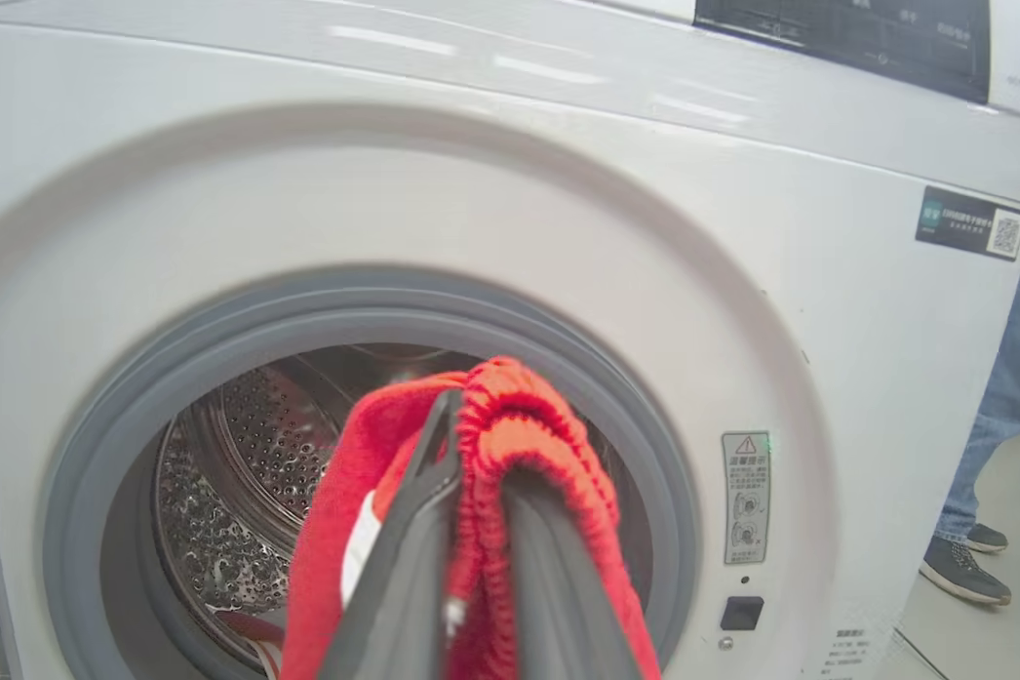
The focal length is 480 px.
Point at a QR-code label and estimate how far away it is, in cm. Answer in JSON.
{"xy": [970, 220], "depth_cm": 20.4}
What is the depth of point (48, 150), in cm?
15.4
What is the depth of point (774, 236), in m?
0.20
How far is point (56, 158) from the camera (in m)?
0.15
